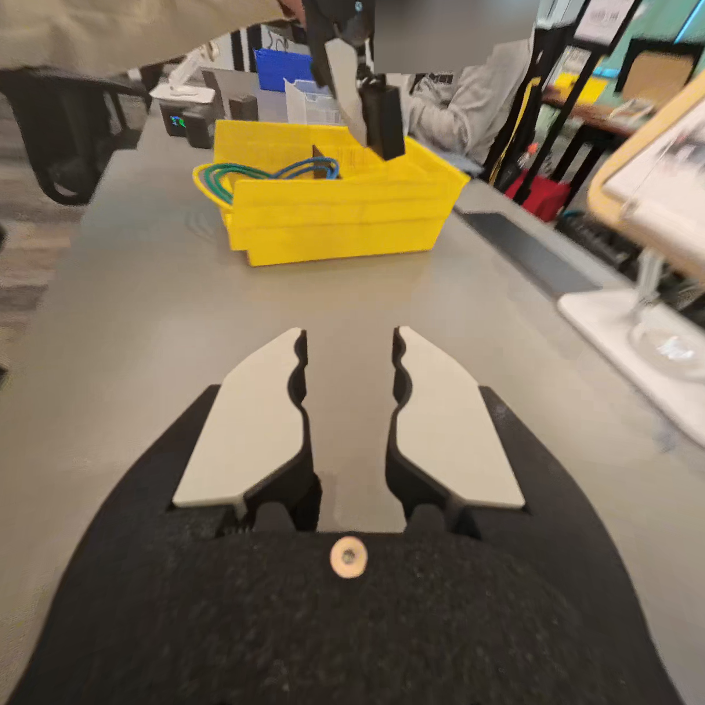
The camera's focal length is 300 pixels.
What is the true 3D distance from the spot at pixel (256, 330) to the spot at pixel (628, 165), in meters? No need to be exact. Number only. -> 0.42
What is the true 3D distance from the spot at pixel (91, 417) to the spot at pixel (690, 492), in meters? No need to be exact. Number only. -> 0.48
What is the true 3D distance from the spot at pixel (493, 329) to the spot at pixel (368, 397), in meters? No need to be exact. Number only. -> 0.19
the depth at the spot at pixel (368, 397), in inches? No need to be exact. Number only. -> 10
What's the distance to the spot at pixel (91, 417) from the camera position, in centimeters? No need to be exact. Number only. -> 22
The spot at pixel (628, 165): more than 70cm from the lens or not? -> no
